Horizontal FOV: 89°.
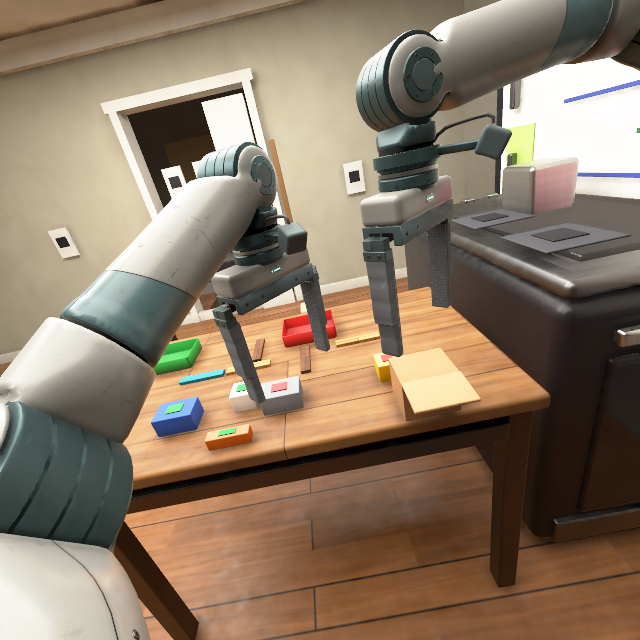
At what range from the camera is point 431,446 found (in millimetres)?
729

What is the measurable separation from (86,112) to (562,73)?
138.51 inches

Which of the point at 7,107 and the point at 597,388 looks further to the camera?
the point at 7,107

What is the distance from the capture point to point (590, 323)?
2.452ft

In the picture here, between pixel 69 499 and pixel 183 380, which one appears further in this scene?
pixel 183 380

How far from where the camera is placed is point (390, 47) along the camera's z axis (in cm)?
27.9

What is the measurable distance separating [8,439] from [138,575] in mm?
1017

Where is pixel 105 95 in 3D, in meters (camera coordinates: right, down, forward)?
(-1.867, -1.954, 2.820)

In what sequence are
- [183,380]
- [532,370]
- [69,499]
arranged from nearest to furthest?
[69,499]
[532,370]
[183,380]

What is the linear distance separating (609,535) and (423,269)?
4.012 feet

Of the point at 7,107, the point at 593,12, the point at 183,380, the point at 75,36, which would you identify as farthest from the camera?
the point at 7,107

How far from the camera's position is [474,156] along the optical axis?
7.125 feet

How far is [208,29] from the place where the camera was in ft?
8.78

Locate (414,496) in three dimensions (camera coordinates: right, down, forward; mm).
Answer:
(394, 735, 1349)

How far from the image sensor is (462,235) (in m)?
1.25

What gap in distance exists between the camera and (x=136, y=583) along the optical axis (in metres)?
0.90

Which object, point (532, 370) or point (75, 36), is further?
point (75, 36)

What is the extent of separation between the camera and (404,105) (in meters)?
0.29

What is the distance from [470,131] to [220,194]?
7.954ft

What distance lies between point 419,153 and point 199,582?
1565mm

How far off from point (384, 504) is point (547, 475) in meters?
0.63

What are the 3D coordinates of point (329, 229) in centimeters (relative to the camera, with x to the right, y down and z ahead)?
(10.0, -95.3, 341.4)

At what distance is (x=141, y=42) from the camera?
8.810ft
